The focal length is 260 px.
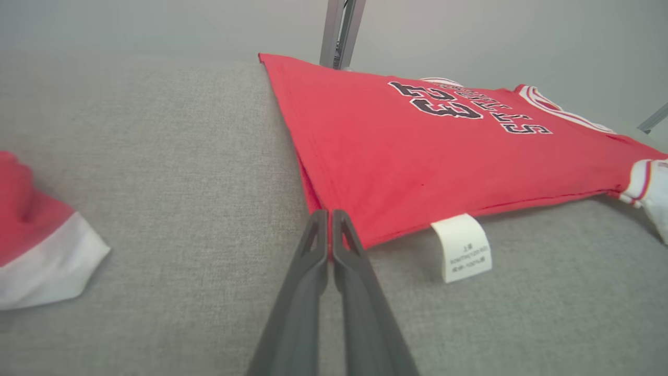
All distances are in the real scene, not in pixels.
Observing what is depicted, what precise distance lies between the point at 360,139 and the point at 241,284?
0.128 m

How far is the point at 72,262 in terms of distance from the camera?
0.103m

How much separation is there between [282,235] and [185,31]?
1.755 feet

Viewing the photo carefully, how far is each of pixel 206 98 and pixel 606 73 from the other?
3.063 ft

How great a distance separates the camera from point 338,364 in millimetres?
108

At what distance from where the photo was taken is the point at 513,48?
56.4cm

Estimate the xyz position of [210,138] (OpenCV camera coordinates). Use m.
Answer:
(-0.086, -0.043, 0.178)

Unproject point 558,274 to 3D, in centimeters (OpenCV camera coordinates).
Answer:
(14.5, 4.9, 16.1)

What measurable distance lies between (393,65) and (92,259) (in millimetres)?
624

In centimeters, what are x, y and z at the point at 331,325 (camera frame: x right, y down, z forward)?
(-0.1, 5.8, 11.8)

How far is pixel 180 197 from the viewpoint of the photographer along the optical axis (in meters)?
0.144

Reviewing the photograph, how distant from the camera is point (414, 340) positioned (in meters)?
0.121

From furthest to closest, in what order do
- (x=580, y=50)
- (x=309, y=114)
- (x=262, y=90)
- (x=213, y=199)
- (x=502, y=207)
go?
1. (x=580, y=50)
2. (x=262, y=90)
3. (x=309, y=114)
4. (x=502, y=207)
5. (x=213, y=199)

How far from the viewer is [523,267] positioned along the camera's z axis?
0.519 ft

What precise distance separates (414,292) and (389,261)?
0.79 inches

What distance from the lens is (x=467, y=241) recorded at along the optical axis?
0.405 feet

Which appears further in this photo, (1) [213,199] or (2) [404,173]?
(2) [404,173]

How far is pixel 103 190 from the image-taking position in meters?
0.137

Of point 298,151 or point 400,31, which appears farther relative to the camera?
point 400,31

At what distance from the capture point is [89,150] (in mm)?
153

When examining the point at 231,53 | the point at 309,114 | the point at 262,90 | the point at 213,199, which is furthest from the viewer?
the point at 231,53

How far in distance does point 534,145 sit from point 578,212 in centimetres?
6.7
